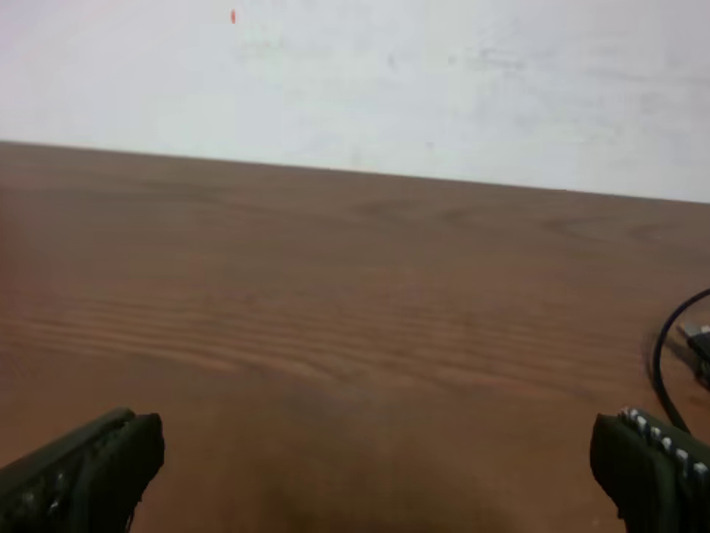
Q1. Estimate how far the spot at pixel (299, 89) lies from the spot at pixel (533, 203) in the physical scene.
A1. ~305 millimetres

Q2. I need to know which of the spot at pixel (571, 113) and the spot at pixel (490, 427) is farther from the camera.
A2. the spot at pixel (571, 113)

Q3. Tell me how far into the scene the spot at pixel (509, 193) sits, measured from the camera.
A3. ~579 millimetres

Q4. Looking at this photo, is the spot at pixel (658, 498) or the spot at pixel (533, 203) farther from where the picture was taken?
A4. the spot at pixel (533, 203)

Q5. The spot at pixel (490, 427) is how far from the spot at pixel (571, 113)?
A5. ~412 millimetres

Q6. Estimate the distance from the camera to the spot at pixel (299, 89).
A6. ~565 millimetres

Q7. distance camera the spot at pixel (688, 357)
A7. ~344 millimetres

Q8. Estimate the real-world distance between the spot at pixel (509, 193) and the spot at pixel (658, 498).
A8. ~536 millimetres

